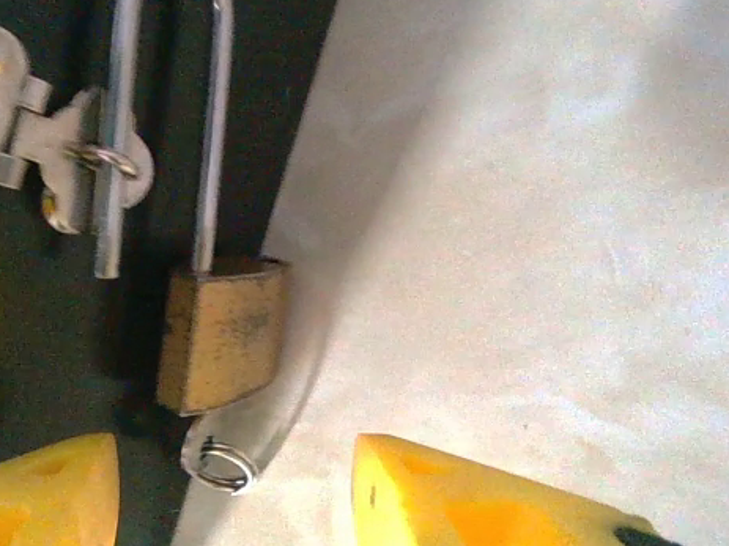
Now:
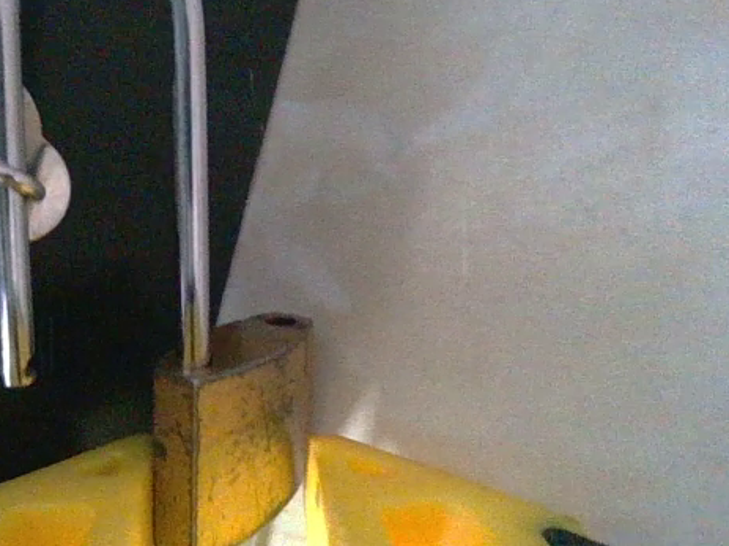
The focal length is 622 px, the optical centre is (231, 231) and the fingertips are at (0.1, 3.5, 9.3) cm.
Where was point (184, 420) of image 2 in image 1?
[188, 306]
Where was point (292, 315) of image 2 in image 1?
[282, 259]
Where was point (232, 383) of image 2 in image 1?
[224, 285]
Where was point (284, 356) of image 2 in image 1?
[264, 278]
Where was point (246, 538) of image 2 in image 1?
[221, 407]
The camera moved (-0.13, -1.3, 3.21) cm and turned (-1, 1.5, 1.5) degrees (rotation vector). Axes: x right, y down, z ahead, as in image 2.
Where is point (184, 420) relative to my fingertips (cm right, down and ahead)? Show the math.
Same point in image 1: (188, 306)
Lens distortion: small
Corrected for the turn = (188, 306) rotated by (1, -1.5, -1.5) degrees = (174, 296)
Shift in y = 296 − 420 = -124 px
Pixels from centre = 296 − 231 = 65 px
Depth = (focal length × move down − pixels from centre × move ahead) ÷ shift = (622 × (-1.3) − 65 × 3.21) ÷ (-124) = (-808.6 − 208.65) ÷ (-124) = -1017.25 ÷ (-124) = 8.2 cm
Right of the camera = (x − centre x) × depth ÷ focal length = (184 − 231) × 8.2 ÷ 622 = -0.6 cm
Down from the camera = (y − centre y) × depth ÷ focal length = (420 − 231) × 8.2 ÷ 622 = 2.5 cm
From the fingertips = (right, down, depth) − fingertips = (-0.6, 2.5, 8.2) − (0.1, 3.5, 9.3) = (-0.7, -1.0, -1.1) cm
Would the fingertips close on that exact spot? maybe
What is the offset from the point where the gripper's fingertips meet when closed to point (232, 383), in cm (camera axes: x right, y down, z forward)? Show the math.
Same point in image 1: (224, 285)
Lens distortion: small
Corrected for the turn = (224, 285) rotated by (1, -1.5, -1.5) degrees = (209, 274)
Shift in y = 274 − 383 = -109 px
Pixels from centre = 274 − 231 = 43 px
Depth = (focal length × move down − pixels from centre × move ahead) ÷ shift = (622 × (-1.3) − 43 × 3.21) ÷ (-109) = (-808.6 − 138.03) ÷ (-109) = -946.63 ÷ (-109) = 8.7 cm
Right of the camera = (x − centre x) × depth ÷ focal length = (232 − 231) × 8.7 ÷ 622 = 0.0 cm
Down from the camera = (y − centre y) × depth ÷ focal length = (383 − 231) × 8.7 ÷ 622 = 2.1 cm
From the fingertips = (right, down, depth) − fingertips = (0.0, 2.1, 8.7) − (0.1, 3.5, 9.3) = (-0.1, -1.4, -0.6) cm
Would the fingertips close on that exact spot? maybe
